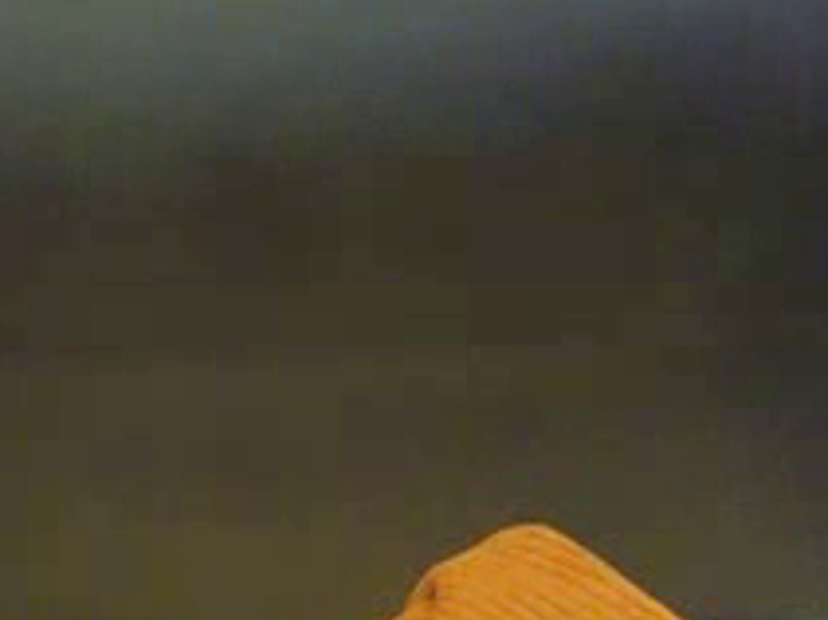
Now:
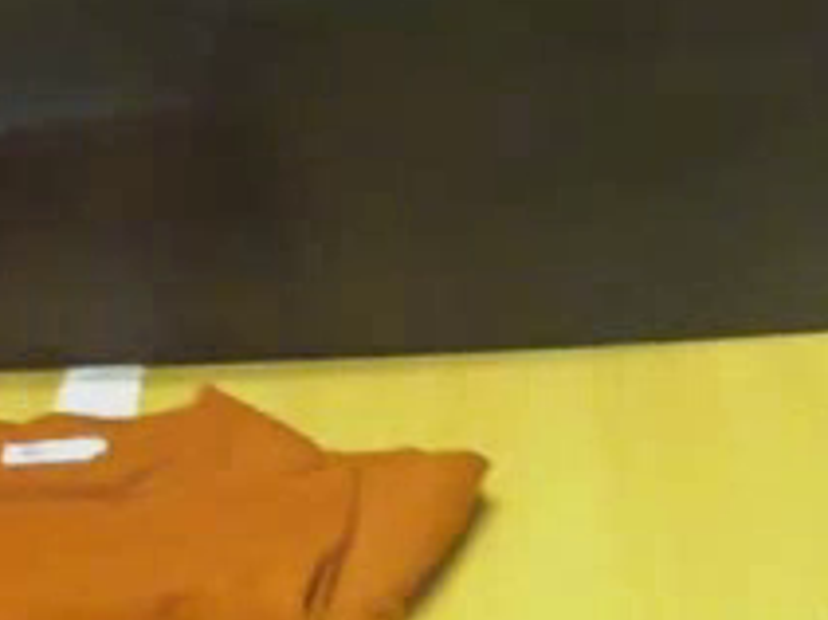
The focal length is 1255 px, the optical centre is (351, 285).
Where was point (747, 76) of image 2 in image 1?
[449, 372]
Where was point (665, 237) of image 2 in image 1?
[306, 545]
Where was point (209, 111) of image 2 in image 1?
out of view
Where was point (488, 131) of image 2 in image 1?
[72, 413]
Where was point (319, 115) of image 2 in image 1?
out of view
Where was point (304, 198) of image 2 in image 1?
out of view
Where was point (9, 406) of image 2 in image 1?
out of view
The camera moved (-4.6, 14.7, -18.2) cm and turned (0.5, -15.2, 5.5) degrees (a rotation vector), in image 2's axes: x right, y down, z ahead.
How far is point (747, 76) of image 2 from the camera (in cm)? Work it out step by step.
Match in image 1: (449, 372)
Lens distortion: too large to triangulate
Depth by eye ≈ 59.6 cm
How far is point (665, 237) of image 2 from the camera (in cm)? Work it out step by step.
Match in image 1: (306, 545)
Lens distortion: too large to triangulate
Depth by eye ≈ 66.2 cm
